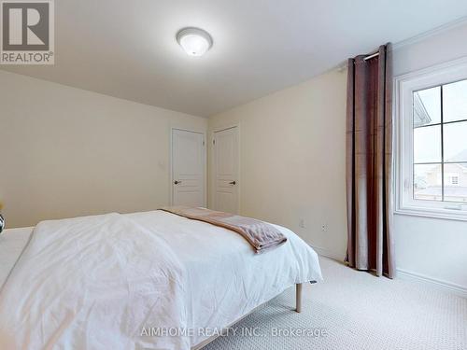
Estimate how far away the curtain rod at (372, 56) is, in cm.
224.2
